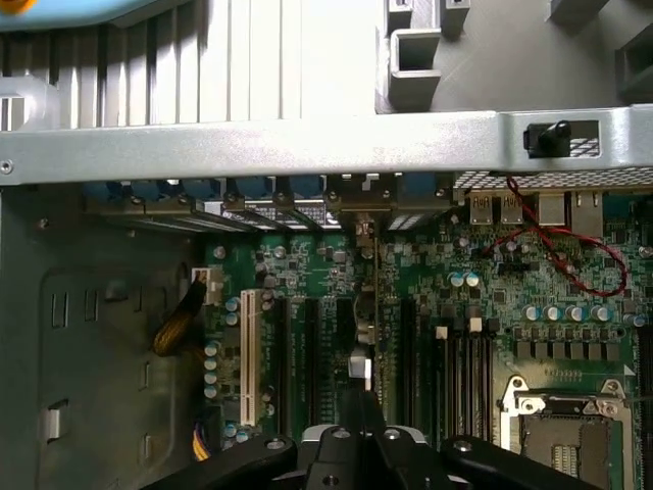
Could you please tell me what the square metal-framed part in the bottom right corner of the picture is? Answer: A CPU socket
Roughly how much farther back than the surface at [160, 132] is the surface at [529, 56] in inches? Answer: 5.9 inches
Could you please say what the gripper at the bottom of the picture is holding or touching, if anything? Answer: It seems to be at an upright expansion card
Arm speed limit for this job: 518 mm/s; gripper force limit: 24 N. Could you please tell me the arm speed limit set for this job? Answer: 518 mm/s
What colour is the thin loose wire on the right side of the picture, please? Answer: The thin loose wire is red.
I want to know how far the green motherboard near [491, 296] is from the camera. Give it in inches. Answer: 10.0 inches
